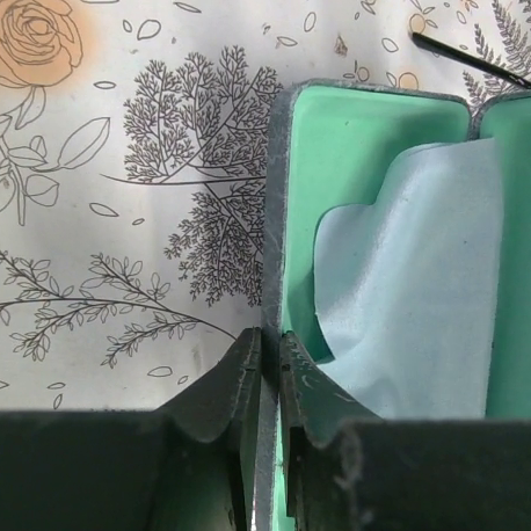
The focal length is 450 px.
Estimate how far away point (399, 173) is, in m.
0.149
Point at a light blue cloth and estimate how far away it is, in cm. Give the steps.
Location: (407, 263)
Edge pixels: (314, 278), (497, 278)
Apparent span = 497 − 314 = 183 px
Physical span ≈ 6.7 cm
Distance = focal length × physical span ÷ apparent span = 450 × 6.7 ÷ 183 = 16.5 cm
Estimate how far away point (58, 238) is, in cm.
13.7
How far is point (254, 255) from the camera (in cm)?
17.0
